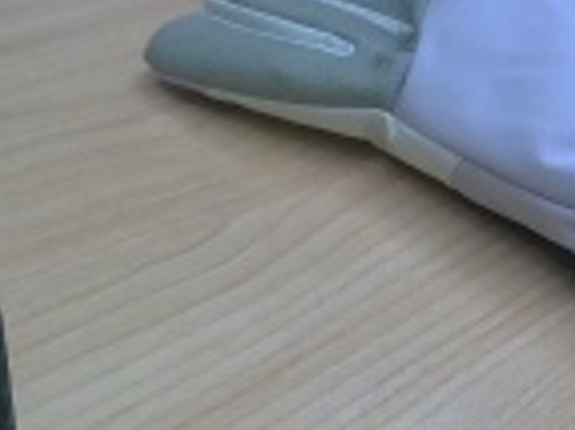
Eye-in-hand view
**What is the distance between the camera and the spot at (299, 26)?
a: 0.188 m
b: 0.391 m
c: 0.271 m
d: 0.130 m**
c

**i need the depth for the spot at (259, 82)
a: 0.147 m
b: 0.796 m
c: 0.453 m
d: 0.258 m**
d

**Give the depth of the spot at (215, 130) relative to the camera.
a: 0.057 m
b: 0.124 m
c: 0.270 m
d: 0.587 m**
c

